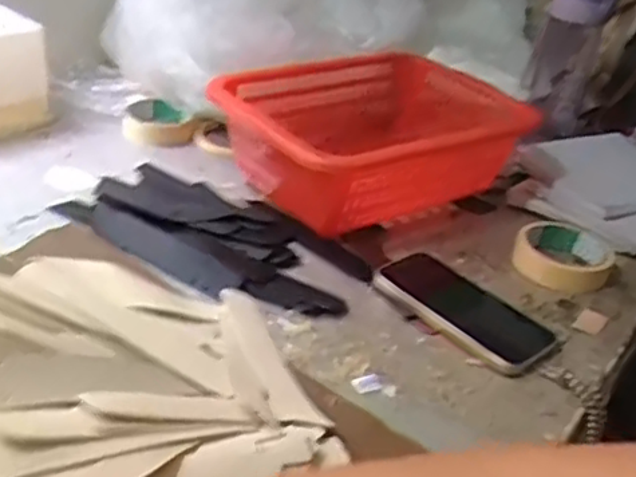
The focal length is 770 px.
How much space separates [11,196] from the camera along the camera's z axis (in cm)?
77.8

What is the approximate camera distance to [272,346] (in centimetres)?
60.7

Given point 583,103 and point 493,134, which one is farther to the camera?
point 583,103

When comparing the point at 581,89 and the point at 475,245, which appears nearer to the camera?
the point at 475,245

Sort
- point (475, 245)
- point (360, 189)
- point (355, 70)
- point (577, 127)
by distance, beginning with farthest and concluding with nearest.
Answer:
1. point (577, 127)
2. point (355, 70)
3. point (475, 245)
4. point (360, 189)

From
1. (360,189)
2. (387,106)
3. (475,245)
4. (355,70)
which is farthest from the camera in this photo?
(387,106)

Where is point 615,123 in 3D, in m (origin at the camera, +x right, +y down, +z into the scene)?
(0.428, -0.165, 1.108)

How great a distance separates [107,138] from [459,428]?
1.800ft

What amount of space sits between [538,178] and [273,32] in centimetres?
33.9

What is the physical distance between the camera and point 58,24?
3.618ft

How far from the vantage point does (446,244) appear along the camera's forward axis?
2.553ft

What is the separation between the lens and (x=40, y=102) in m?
0.921

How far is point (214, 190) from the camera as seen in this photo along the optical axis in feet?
2.706

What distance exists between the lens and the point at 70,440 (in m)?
0.411

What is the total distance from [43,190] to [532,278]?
50.0 cm

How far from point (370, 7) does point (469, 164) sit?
0.292 m

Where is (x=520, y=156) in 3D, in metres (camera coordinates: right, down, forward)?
(0.232, -0.095, 0.886)

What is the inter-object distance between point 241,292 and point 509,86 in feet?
2.169

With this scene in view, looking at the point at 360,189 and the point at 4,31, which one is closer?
the point at 360,189

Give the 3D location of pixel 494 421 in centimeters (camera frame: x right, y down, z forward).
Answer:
(13.0, 13.5, 56.8)

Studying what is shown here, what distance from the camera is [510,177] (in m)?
0.891

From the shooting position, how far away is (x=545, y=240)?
0.800 meters

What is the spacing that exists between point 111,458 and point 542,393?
0.340 metres
